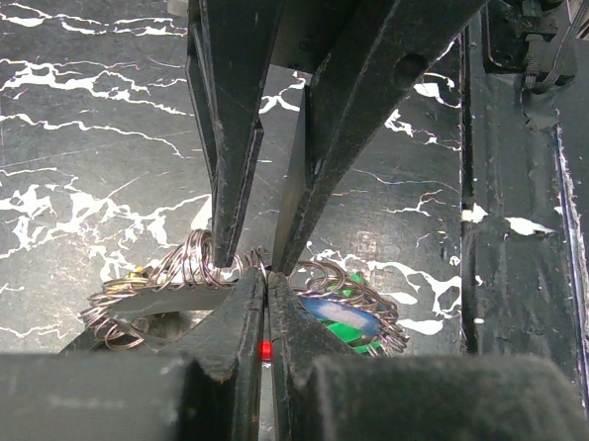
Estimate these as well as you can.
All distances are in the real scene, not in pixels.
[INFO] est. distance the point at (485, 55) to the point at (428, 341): 232 mm.
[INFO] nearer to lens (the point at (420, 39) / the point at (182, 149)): The point at (420, 39).
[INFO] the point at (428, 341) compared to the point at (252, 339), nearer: The point at (252, 339).
